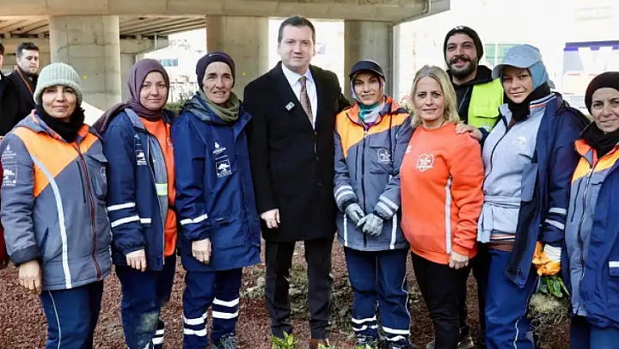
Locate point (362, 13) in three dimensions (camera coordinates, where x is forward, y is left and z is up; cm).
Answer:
(2192, -175, 541)

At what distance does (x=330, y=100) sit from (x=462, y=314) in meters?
1.72

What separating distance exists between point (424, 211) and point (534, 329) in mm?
870

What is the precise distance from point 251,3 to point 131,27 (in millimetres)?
16134

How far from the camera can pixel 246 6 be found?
19461 mm

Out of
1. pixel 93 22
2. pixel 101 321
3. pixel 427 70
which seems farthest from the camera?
pixel 93 22

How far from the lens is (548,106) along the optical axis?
3401 millimetres

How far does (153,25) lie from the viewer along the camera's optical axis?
32.7 meters

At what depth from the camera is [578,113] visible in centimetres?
340

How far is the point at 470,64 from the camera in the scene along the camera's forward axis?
416cm

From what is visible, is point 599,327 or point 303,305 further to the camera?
point 303,305

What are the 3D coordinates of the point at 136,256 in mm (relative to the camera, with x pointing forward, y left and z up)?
(3538, 969, -459)

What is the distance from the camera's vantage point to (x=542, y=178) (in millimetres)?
3328

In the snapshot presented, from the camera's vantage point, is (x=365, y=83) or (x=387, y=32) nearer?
(x=365, y=83)

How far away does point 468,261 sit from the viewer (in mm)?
3693

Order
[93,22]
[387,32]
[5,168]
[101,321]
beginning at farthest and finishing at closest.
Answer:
1. [387,32]
2. [93,22]
3. [101,321]
4. [5,168]

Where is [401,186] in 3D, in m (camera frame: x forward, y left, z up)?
(3.85, -0.54, -0.07)

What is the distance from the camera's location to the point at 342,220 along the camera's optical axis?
13.7ft

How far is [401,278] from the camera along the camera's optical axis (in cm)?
413

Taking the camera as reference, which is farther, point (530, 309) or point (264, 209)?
point (264, 209)

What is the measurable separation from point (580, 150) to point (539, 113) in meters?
0.30

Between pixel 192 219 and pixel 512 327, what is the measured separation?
190cm

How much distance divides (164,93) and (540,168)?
6.94ft
